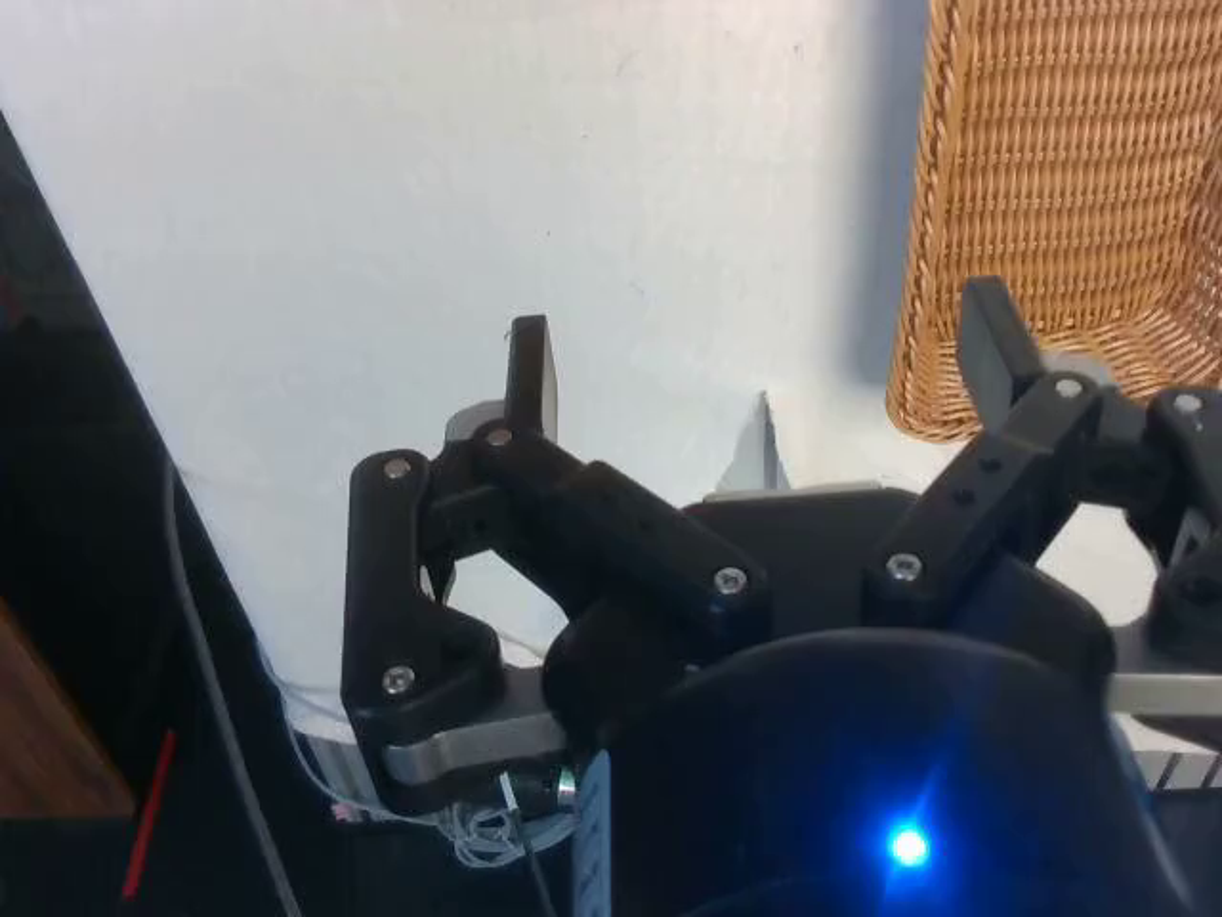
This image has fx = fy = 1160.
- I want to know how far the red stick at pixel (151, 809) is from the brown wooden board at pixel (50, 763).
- 6.4 inches
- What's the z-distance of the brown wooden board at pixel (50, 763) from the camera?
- 46.6 inches
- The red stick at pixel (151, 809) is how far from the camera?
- 51.7 inches
